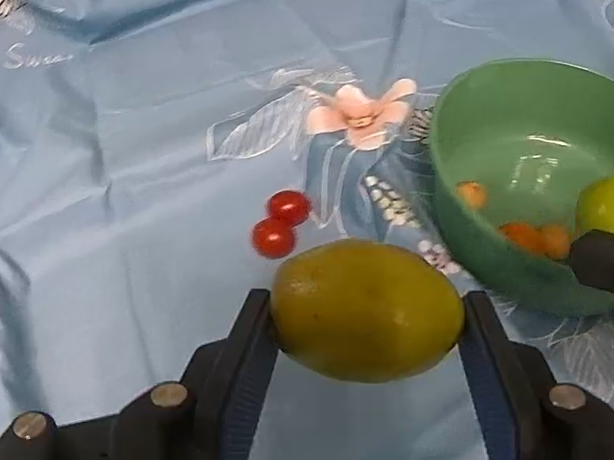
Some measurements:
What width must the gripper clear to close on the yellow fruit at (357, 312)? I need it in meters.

0.043 meters

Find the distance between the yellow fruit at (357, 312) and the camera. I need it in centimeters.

9.9 centimeters

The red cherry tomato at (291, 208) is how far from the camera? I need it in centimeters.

33.2 centimeters

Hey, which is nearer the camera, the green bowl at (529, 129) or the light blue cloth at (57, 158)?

the light blue cloth

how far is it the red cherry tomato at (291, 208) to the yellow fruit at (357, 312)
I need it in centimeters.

23.9 centimeters

